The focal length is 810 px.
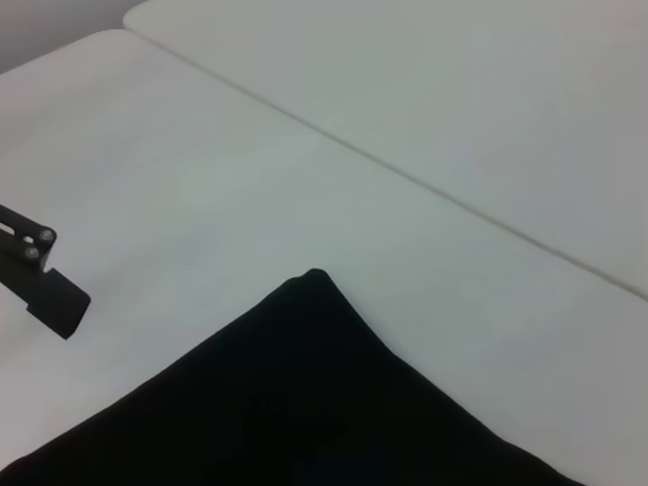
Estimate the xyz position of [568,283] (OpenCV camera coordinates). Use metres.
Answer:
(0.125, 0.021, 0.419)

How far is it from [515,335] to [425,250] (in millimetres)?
79

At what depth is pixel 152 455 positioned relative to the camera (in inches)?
14.54

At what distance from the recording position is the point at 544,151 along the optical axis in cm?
50.7

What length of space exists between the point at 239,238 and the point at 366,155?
0.11 metres

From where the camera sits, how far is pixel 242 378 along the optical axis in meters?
0.40

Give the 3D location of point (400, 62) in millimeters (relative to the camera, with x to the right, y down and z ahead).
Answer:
(57, -137, 619)

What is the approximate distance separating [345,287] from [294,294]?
0.092 ft

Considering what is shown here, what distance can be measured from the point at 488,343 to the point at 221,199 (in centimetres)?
20.6

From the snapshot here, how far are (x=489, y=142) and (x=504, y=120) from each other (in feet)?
0.08

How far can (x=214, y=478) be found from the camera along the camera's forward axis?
1.166ft

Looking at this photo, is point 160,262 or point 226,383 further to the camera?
point 160,262

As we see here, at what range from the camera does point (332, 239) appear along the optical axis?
1.547 ft

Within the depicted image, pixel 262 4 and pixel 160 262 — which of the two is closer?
pixel 160 262

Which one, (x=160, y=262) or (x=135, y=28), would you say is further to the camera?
(x=135, y=28)

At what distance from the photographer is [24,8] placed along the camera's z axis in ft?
2.47

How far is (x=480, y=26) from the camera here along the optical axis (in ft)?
2.11

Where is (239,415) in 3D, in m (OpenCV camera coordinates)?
(-0.040, 0.082, 0.380)

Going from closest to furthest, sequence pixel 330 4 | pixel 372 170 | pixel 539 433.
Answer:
pixel 539 433 → pixel 372 170 → pixel 330 4

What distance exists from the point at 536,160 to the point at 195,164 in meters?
0.22

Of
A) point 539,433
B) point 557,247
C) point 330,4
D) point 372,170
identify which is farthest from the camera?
point 330,4

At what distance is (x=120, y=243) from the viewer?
1.633ft

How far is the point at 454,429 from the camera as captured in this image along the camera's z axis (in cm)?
35.8
